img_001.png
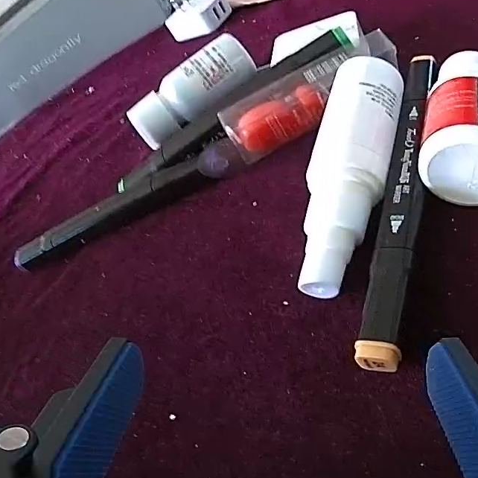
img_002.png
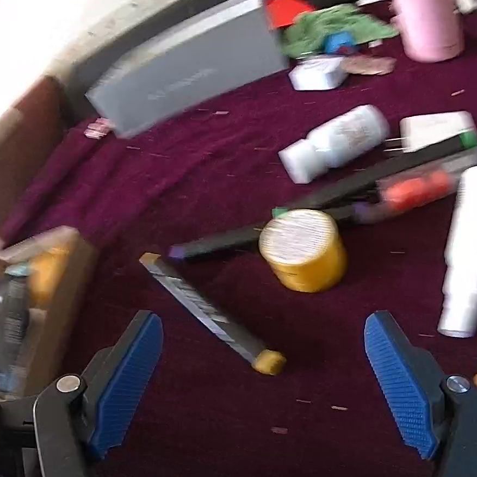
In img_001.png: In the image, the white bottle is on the right.
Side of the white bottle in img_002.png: right.
